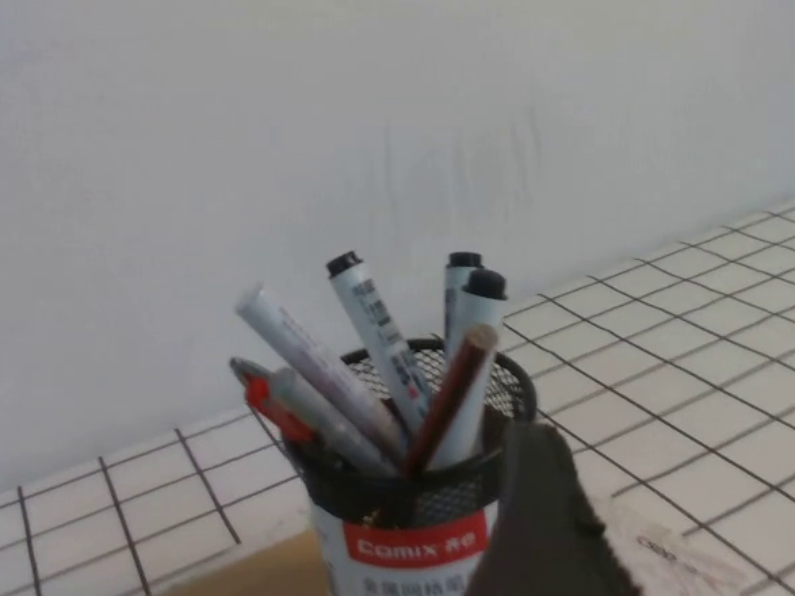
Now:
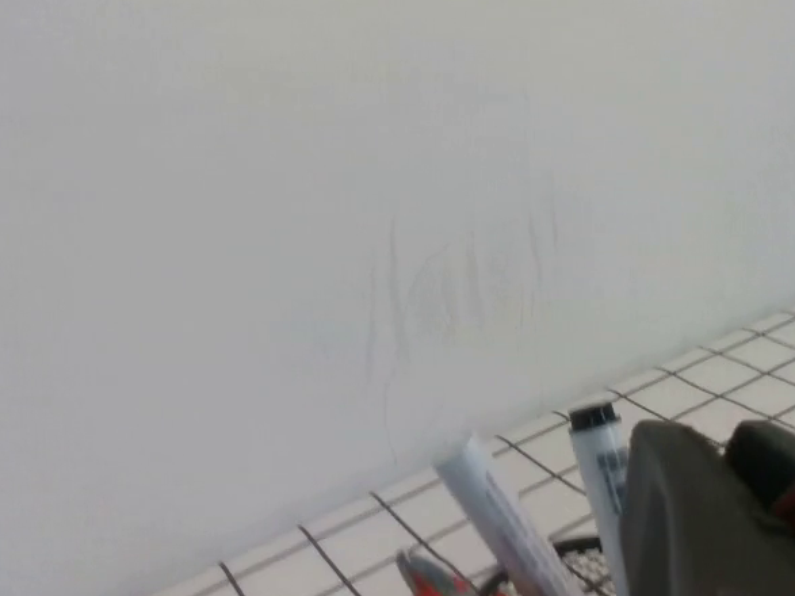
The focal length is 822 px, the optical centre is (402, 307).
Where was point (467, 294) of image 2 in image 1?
[455, 184]
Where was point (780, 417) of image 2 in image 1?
[735, 295]
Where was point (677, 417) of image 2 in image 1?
[644, 296]
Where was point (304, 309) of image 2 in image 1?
[310, 192]
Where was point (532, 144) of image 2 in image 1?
[513, 48]
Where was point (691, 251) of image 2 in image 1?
[667, 150]
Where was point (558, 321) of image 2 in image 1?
[540, 211]
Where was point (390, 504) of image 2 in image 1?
hidden
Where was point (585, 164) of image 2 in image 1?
[564, 68]
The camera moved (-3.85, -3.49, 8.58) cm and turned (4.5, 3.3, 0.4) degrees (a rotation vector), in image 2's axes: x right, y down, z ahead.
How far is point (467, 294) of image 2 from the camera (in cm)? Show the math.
Match in image 1: (455, 184)
Lens distortion: small
With the camera's turn undone = (455, 184) rotated by (-4.5, -3.3, -0.4) degrees = (407, 249)
Disparity in x = 407 - 467 = -60 px
Pixels from centre = 407 - 402 = 5 px
Depth = (focal length * move right - pixels from centre * move ahead) / disparity = (822 * (-3.85) - 5 * 8.58) / (-60) = (-3164.7 - 42.9) / (-60) = -3207.6 / (-60) = 53.5 cm
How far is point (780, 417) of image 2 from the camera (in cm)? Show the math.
Match in image 1: (735, 295)
Lens distortion: small
With the camera's turn undone = (735, 295) rotated by (-4.5, -3.3, -0.4) degrees = (682, 357)
Disparity in x = 682 - 780 = -98 px
Pixels from centre = 682 - 402 = 280 px
Depth = (focal length * move right - pixels from centre * move ahead) / disparity = (822 * (-3.85) - 280 * 8.58) / (-98) = (-3164.7 - 2402.4) / (-98) = -5567.1 / (-98) = 56.8 cm
